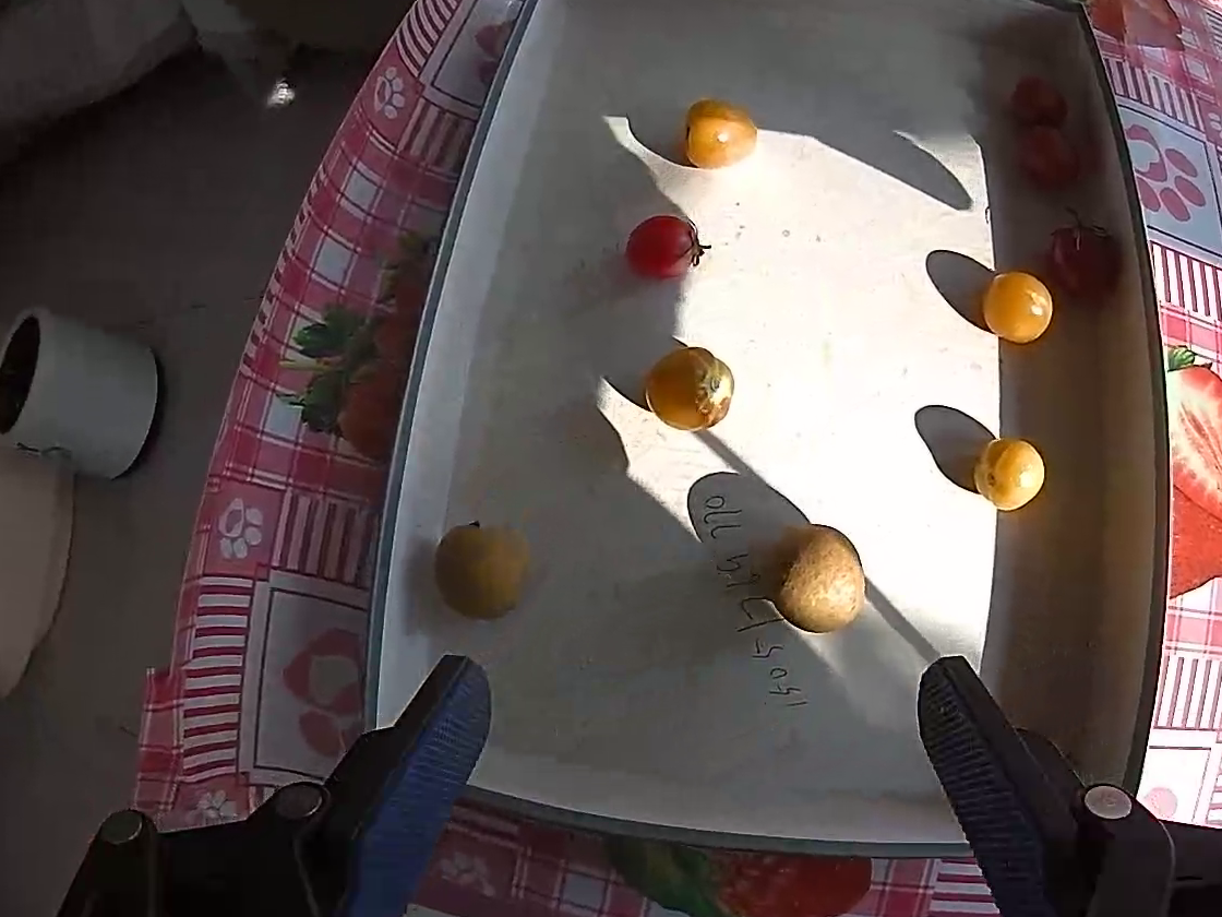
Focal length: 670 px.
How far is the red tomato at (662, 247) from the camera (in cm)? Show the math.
Physical span ≈ 2.2 cm
Edge pixels: (631, 266), (694, 229)
Span in pixels = √((694 − 631)² + (266 − 229)²) = 73 px
Distance from the camera = focal length × physical span ÷ span in pixels = 670 × 2.2 ÷ 73 = 20.2 cm
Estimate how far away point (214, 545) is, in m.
0.155
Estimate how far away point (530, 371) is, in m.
0.204
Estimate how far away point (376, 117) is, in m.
0.184
